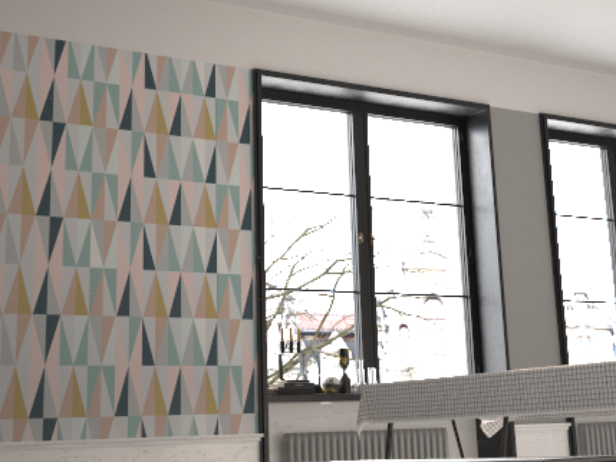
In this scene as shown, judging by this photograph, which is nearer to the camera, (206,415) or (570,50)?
(206,415)

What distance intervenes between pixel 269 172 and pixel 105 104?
38.0m

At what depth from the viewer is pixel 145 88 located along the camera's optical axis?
22.8 feet

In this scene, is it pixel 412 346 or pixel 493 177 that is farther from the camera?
pixel 412 346

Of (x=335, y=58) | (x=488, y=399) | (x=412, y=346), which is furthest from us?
(x=412, y=346)

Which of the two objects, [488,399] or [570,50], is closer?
[488,399]

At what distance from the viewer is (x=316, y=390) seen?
754 cm

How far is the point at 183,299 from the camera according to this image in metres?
6.90

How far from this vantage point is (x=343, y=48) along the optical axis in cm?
777

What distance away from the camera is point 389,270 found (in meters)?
47.2

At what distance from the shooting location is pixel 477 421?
827 cm

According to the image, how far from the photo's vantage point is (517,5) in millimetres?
7500

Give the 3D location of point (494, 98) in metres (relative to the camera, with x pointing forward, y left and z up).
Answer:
(8.43, -1.25, 0.88)

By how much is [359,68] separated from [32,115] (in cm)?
219

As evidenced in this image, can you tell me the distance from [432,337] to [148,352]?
136ft

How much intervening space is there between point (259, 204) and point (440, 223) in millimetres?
42014

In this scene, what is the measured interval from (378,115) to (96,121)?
2.07 metres

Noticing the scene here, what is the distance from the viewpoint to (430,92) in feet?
26.6

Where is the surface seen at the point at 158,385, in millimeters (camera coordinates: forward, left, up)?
(6752, 765, -778)

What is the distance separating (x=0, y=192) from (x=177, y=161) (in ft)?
3.36

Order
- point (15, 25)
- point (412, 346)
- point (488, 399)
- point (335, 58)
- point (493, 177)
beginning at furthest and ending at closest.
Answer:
point (412, 346)
point (493, 177)
point (335, 58)
point (15, 25)
point (488, 399)

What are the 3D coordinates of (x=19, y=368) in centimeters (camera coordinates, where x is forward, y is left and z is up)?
(634, 139, -65)

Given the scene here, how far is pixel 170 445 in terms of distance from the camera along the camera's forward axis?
6.74 metres
